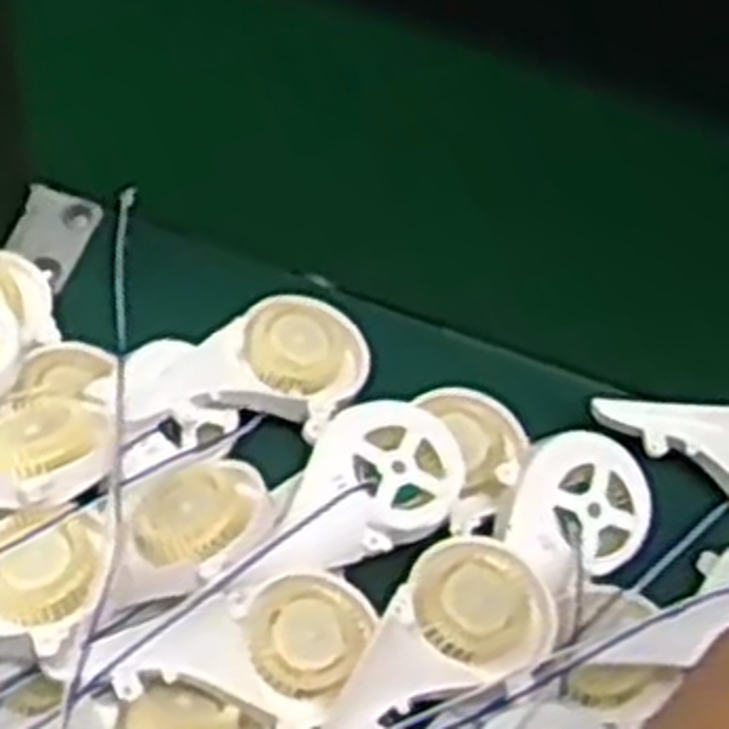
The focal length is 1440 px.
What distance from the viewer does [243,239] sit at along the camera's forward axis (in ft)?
2.567

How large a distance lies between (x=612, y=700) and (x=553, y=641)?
1.01 inches

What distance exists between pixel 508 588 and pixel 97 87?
39.9 cm

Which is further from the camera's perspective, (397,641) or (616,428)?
(616,428)

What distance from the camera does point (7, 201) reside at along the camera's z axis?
495 mm

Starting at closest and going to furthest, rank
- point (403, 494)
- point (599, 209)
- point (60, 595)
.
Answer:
1. point (60, 595)
2. point (403, 494)
3. point (599, 209)

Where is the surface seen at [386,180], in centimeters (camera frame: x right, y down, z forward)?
(1.2, -9.6, 74.7)

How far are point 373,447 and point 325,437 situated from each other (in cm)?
1.6

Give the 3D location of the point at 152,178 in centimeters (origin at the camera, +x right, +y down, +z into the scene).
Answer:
(-11.4, -10.0, 76.3)

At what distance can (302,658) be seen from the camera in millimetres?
410

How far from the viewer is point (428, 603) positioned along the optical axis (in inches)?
16.61

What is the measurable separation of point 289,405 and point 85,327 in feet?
0.237

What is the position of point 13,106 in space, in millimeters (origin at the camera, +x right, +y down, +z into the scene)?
(-119, -87, 477)

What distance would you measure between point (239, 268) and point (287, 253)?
285mm

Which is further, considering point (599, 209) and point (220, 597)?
point (599, 209)

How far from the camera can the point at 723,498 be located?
0.478 meters

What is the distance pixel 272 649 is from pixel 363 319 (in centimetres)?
12.8

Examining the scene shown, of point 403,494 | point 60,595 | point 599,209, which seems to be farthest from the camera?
point 599,209

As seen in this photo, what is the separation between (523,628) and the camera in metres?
0.430

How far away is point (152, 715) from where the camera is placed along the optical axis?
0.399 metres

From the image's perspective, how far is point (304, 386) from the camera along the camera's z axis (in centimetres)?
47.5

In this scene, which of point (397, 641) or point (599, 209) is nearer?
point (397, 641)

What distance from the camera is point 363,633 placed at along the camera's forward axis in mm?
419
